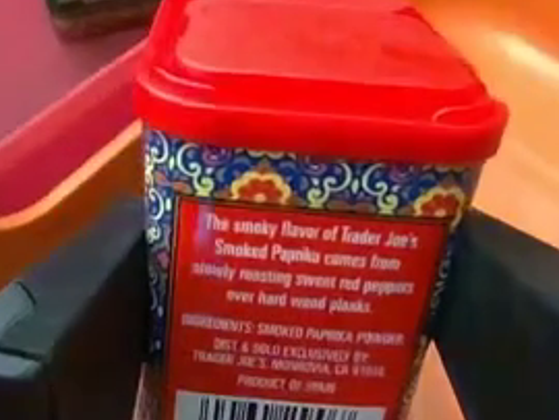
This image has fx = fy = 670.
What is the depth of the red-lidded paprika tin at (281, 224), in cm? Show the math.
Physical span ≈ 3.8 cm
Edges: (148, 221), (454, 229)
Apparent span = sqrt((454 - 148)^2 + (229 - 221)^2) = 306 px
Depth = focal length * physical span / apparent span = 670 * 3.8 / 306 = 8.3 cm
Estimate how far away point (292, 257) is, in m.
0.083
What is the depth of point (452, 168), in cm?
7.8
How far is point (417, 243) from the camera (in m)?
0.082
